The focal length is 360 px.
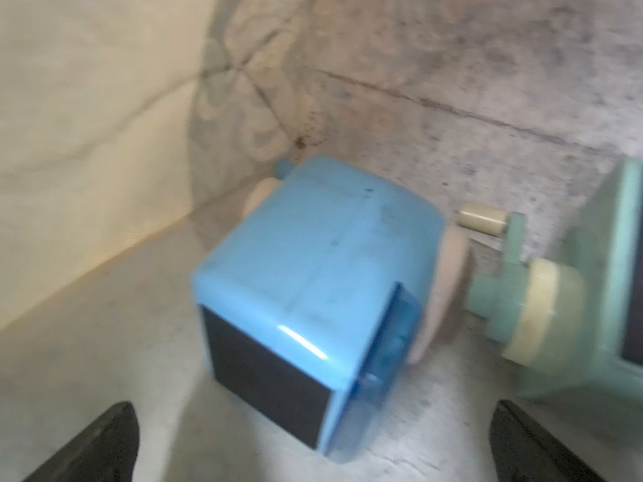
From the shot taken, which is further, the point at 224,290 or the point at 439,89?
the point at 439,89

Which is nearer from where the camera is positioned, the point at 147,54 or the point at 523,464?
the point at 523,464

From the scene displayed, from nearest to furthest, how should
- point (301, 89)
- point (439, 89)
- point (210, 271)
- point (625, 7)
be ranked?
1. point (210, 271)
2. point (625, 7)
3. point (439, 89)
4. point (301, 89)

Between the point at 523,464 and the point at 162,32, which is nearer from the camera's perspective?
the point at 523,464

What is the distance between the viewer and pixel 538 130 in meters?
0.156

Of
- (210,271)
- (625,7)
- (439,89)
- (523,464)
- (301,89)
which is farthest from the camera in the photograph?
(301,89)

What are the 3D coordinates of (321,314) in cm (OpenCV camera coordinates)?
(0.0, 1.8, 9.5)

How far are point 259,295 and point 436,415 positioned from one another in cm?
7.7

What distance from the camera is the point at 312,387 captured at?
0.097m

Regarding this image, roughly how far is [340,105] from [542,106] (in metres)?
0.092

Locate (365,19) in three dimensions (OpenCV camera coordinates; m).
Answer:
(0.020, -0.097, 0.166)

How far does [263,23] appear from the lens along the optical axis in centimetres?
16.3

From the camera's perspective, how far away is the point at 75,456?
7.5cm

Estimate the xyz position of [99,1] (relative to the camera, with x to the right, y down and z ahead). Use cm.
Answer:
(-7.2, -7.2, 11.3)

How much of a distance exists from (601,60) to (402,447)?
0.500 ft

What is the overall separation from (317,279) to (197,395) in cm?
7.1

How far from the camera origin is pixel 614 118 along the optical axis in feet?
0.472

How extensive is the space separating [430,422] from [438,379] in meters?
0.015

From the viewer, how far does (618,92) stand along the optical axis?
140 mm

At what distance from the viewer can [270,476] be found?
11.8 cm

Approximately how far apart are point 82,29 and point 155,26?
25 millimetres

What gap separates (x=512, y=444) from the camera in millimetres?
88

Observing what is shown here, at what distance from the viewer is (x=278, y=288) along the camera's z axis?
100 mm
